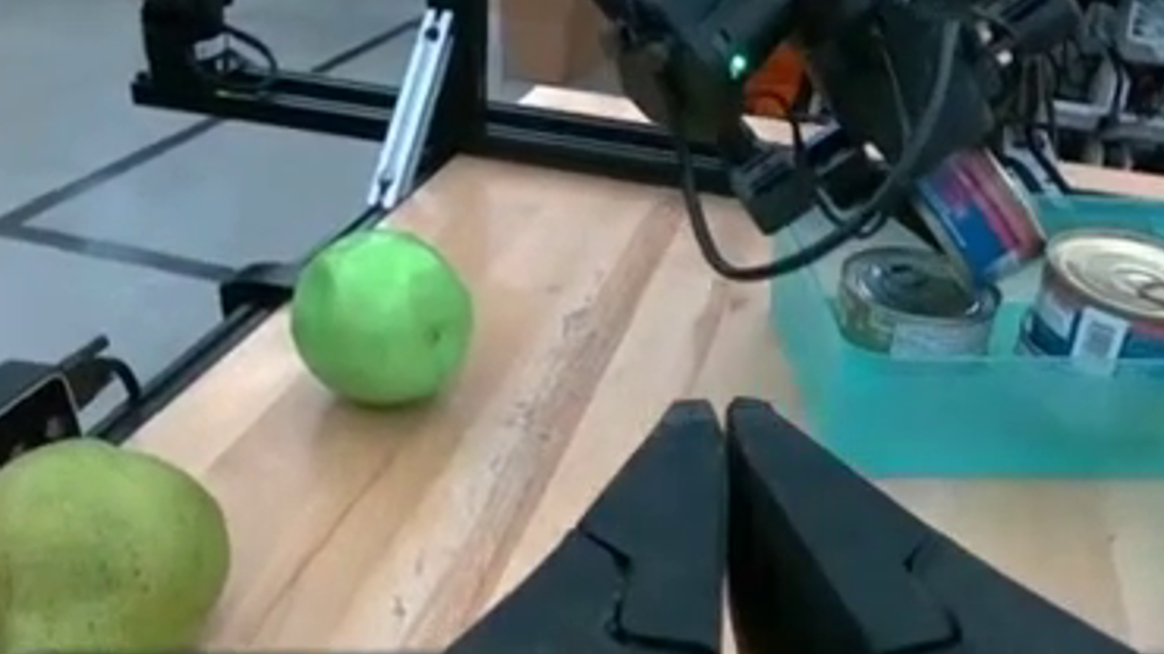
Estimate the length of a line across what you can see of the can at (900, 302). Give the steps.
Physical size ≈ 7.1 cm
Edge pixels: (838, 295), (994, 314)
Apparent size = √((994 − 838)² + (314 − 295)²) = 157 px
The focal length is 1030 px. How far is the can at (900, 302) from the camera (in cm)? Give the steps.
Depth = focal length × physical size ÷ apparent size = 1030 × 7.1 ÷ 157 = 46.6 cm
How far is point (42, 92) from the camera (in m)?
3.151
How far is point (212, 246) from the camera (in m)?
2.303
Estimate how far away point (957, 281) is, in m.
0.484
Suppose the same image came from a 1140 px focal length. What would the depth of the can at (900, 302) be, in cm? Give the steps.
Depth = focal length × physical size ÷ apparent size = 1140 × 7.1 ÷ 157 = 51.6 cm
